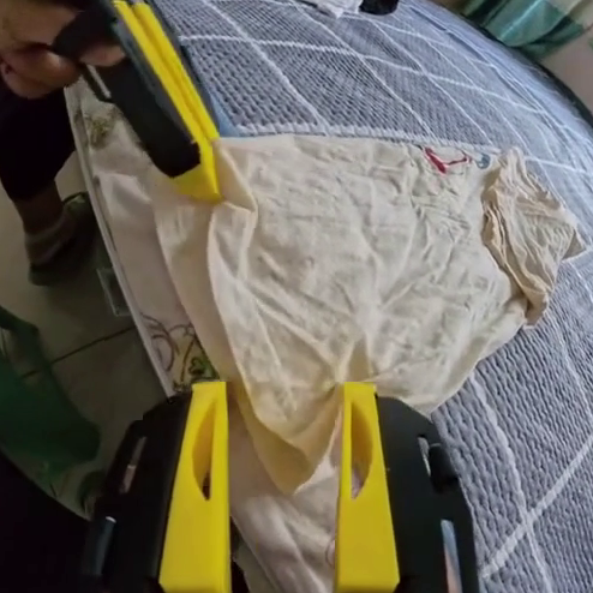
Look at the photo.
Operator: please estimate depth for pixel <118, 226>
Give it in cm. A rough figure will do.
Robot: Roughly 22 centimetres.
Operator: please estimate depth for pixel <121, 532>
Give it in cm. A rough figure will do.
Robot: Roughly 6 centimetres.
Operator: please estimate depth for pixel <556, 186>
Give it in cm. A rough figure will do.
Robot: Roughly 52 centimetres.
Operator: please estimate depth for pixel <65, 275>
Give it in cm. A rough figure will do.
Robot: Roughly 64 centimetres.
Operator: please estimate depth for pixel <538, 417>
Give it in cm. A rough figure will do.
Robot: Roughly 24 centimetres.
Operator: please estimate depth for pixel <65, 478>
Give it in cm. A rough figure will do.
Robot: Roughly 45 centimetres.
